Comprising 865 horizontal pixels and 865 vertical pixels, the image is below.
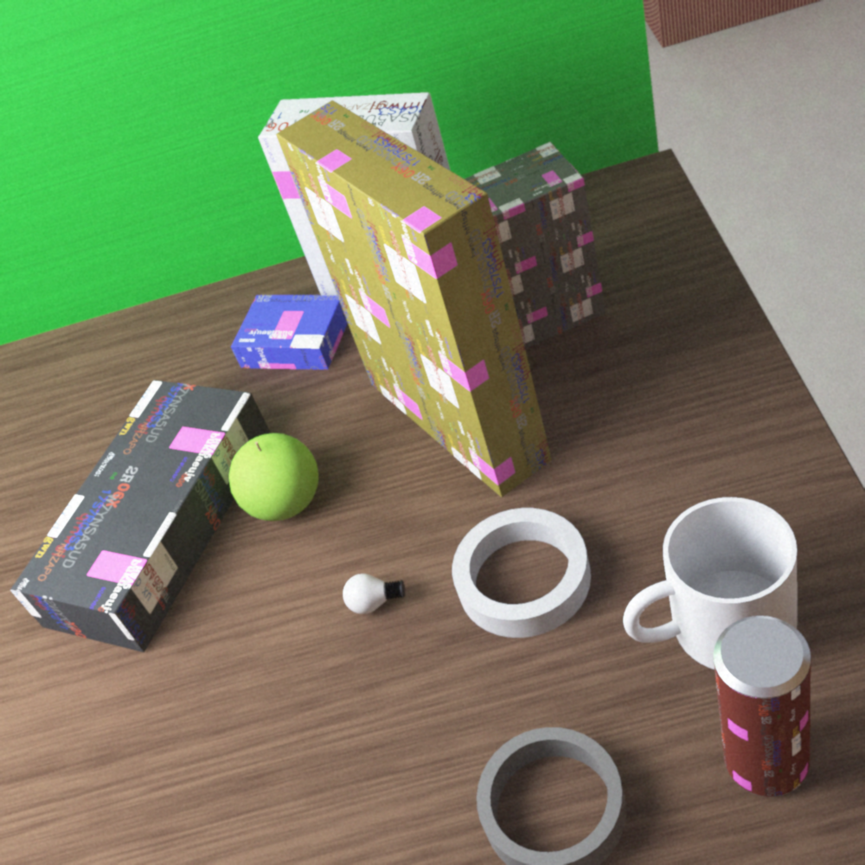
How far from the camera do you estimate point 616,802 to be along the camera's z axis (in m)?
0.73

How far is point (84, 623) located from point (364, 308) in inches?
13.28

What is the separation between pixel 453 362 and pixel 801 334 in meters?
1.44

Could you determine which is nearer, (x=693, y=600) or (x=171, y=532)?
(x=693, y=600)

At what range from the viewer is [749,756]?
0.70 metres

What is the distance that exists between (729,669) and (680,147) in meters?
2.10

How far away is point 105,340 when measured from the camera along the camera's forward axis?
121.5cm

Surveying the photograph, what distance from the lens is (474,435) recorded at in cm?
91.3

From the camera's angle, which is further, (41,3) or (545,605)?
(41,3)

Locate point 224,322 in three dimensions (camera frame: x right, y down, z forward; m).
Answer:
(-0.212, -0.112, 1.189)

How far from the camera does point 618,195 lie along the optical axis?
1.18 meters

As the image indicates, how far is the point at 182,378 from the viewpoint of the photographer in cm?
114.5

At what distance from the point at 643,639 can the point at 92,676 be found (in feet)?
1.43

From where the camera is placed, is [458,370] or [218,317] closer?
[458,370]

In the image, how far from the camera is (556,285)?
1024 mm

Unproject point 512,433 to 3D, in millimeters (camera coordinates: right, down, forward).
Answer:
(63, 1, 915)

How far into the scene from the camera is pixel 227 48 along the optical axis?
116.4 cm
